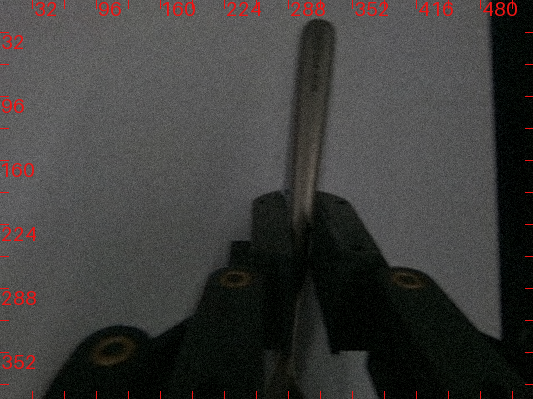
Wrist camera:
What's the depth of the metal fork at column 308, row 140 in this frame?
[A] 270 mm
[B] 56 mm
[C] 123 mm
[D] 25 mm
C
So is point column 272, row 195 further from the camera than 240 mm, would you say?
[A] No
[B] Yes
A
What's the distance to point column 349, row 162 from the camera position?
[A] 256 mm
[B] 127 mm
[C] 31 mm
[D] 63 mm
B
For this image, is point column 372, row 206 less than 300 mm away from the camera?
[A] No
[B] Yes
B
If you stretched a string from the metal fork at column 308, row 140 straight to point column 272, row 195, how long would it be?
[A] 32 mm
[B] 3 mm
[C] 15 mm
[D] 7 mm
A
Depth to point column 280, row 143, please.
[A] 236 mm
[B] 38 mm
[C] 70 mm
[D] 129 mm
D
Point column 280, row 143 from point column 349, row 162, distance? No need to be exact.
25 mm
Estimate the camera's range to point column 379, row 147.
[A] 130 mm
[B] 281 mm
A
